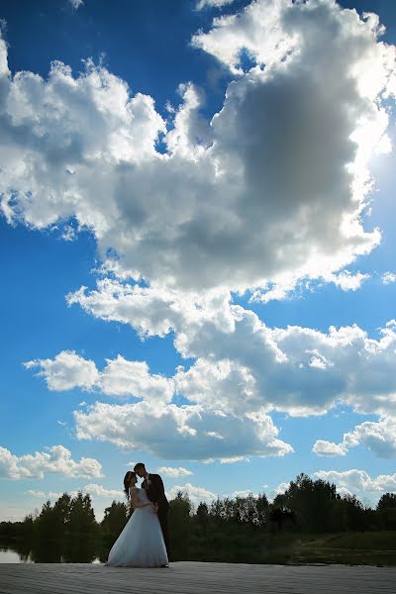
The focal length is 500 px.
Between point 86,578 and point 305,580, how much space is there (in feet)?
11.4

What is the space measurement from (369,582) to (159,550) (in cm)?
678

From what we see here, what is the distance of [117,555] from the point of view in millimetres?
12797

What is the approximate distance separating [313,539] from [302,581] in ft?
245

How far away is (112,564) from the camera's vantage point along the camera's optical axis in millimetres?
12727

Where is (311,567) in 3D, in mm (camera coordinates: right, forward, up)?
(2914, 12969, -6960)

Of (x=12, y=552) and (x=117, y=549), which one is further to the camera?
(x=12, y=552)

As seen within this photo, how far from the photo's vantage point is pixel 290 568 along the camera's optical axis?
40.7 ft

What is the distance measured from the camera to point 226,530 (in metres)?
78.2

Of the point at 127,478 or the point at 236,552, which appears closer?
the point at 127,478

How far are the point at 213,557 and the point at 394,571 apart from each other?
41858 millimetres

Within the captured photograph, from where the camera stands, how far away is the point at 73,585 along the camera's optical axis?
21.6 ft

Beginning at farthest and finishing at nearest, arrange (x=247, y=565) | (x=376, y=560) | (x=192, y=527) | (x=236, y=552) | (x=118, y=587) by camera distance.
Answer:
(x=192, y=527) → (x=236, y=552) → (x=376, y=560) → (x=247, y=565) → (x=118, y=587)

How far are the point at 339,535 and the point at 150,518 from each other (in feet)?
247

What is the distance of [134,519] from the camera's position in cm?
1316

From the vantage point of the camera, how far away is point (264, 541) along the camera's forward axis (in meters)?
64.5

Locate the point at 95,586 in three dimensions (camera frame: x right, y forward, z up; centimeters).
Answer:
(-133, 655, -376)

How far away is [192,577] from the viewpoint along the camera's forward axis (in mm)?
8750

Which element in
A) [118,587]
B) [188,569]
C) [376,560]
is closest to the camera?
[118,587]

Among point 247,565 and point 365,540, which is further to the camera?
point 365,540

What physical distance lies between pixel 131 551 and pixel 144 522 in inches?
29.5

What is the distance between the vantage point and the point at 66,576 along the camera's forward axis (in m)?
8.37

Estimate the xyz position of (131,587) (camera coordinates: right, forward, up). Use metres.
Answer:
(-0.86, 6.46, -3.72)
